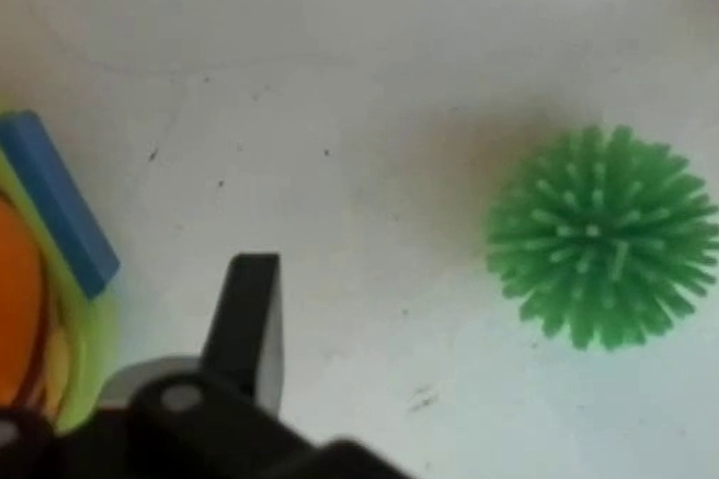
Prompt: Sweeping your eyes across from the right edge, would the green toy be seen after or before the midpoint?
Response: Before.

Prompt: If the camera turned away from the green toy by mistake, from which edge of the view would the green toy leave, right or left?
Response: Right.

